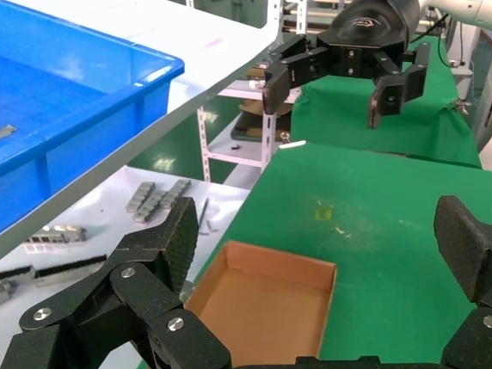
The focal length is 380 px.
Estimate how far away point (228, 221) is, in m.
0.90
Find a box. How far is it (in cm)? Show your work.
Location: (259, 301)
Edges: (192, 294), (325, 323)
Span in pixels = sqrt((325 - 192)**2 + (323 - 294)**2) = 136 px
Actual span ~ 19.4 cm
Depth = focal length * actual span / span in pixels = 380 * 19.4 / 136 = 54.2 cm
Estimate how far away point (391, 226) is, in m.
0.72
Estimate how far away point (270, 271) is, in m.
0.60
